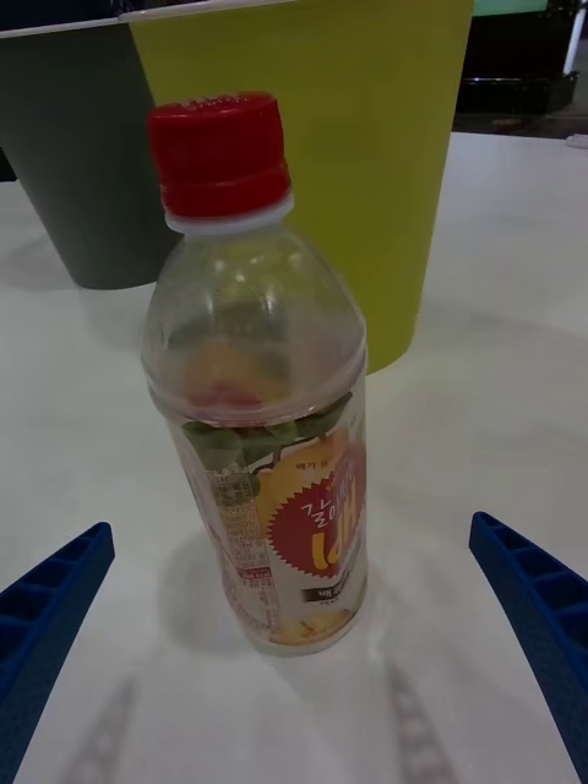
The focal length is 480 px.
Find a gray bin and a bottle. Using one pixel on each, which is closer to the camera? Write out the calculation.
Gray bin: at (85, 159), depth: about 42.7 cm
Bottle: at (262, 430), depth: about 12.5 cm
Depths: 12.5 < 42.7
Closer: bottle
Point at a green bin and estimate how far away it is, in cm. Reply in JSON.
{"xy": [357, 159], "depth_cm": 25.2}
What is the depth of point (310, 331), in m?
0.118
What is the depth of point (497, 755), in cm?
17.8
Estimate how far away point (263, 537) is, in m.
0.156
